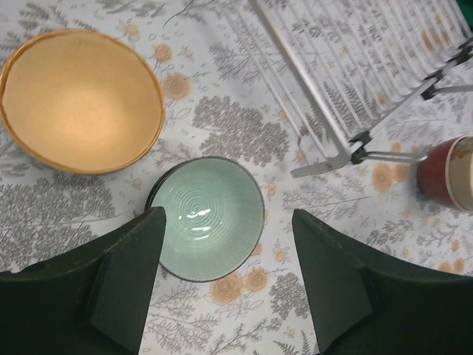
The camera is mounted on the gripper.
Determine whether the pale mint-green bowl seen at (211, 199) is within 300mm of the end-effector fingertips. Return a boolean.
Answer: True
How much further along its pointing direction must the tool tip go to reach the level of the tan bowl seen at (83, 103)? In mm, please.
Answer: 138mm
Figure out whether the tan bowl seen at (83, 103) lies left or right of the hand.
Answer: Left
